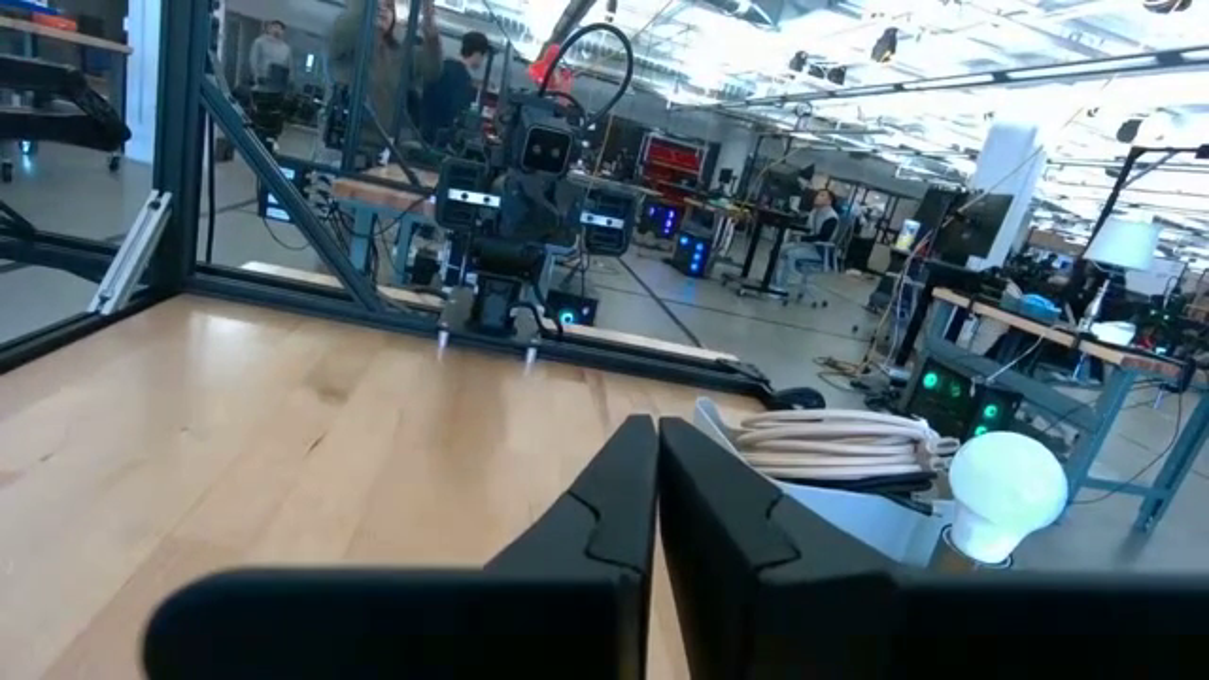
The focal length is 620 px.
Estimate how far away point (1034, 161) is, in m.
3.991
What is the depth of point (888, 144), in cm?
482.8
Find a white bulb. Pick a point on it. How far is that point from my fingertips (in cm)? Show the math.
Where the fingertips would meet: pixel (661, 442), depth ≈ 10.9 cm
White bulb: pixel (1005, 473), depth ≈ 34.9 cm
Ahead = object depth − fingertip depth = 34.9 − 10.9 = 24.0 cm
Right of the fingertips ≈ 22.1 cm
Down from the fingertips ≈ 5.9 cm
Total distance = √(ahead² + right² + down²) = √(24.0² + 22.1² + 5.9²) = 33.2 cm
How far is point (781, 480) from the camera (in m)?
0.430
